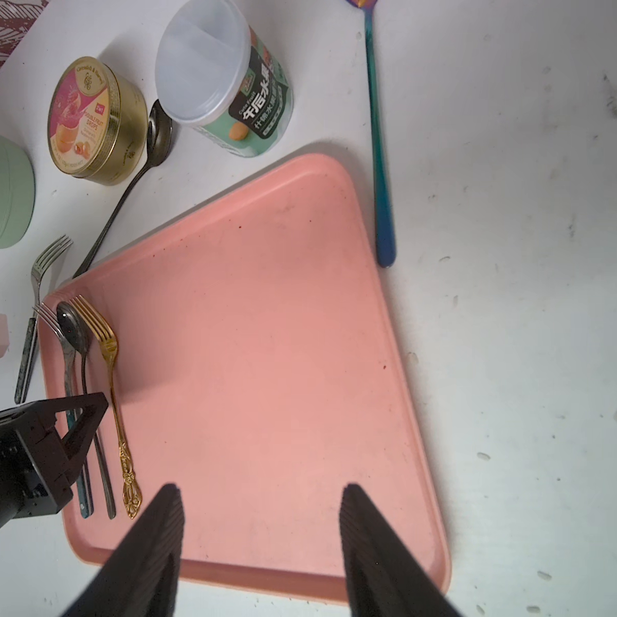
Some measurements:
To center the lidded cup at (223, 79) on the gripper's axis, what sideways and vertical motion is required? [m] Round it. Left by 0.02m, then up by 0.11m.
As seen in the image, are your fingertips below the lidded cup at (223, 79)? Yes.
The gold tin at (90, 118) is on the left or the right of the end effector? Left.
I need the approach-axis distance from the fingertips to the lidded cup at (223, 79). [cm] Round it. ~17cm.
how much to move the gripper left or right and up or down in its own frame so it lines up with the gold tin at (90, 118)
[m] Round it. Left by 0.15m, then up by 0.09m.
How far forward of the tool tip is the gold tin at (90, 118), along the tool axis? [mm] ~281mm.
